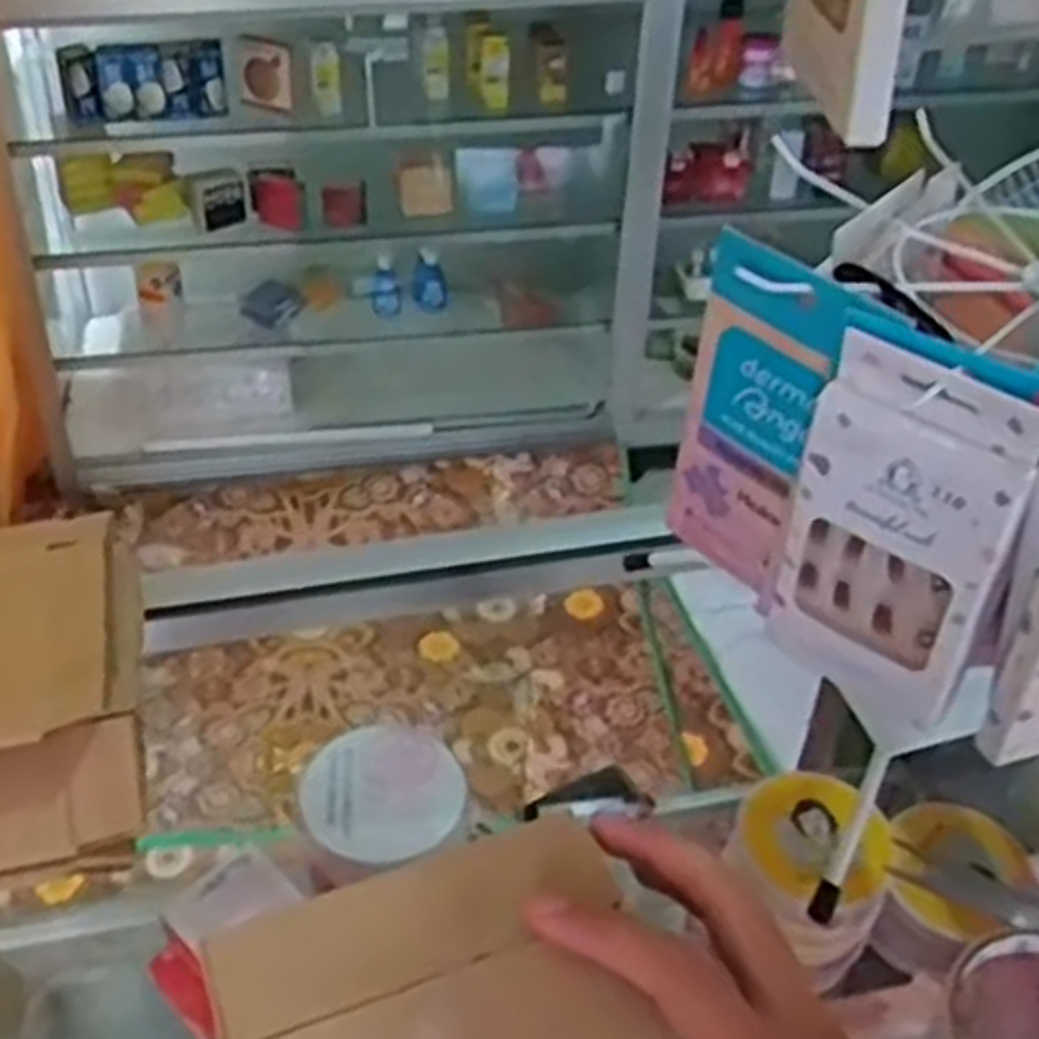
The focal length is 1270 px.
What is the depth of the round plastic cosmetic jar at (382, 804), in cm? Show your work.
Opposite edges: (300, 826), (464, 771)
Physical size: about 9.0 cm
Apparent size = sqrt((464 - 300)^2 + (826 - 771)^2) = 173 px
Depth = focal length * physical size / apparent size = 1270 * 9.0 / 173 = 66.1 cm
